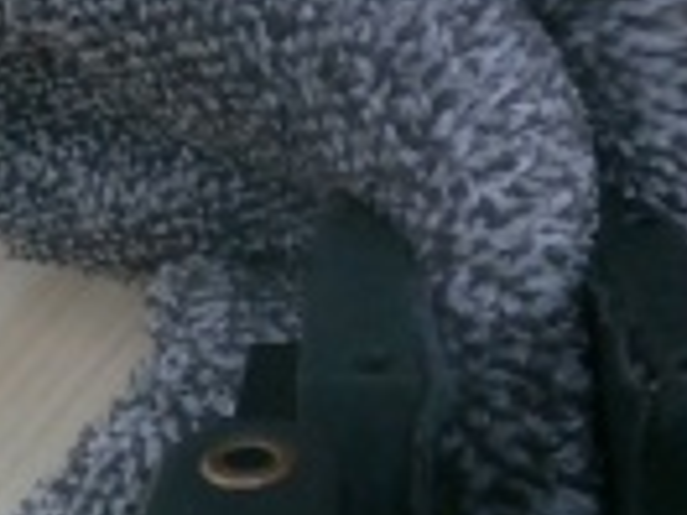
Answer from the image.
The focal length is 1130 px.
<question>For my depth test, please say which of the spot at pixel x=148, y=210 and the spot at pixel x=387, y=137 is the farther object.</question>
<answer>the spot at pixel x=148, y=210</answer>
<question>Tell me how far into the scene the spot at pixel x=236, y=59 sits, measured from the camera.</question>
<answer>89 mm</answer>
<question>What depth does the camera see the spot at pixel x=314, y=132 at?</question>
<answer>90 mm</answer>
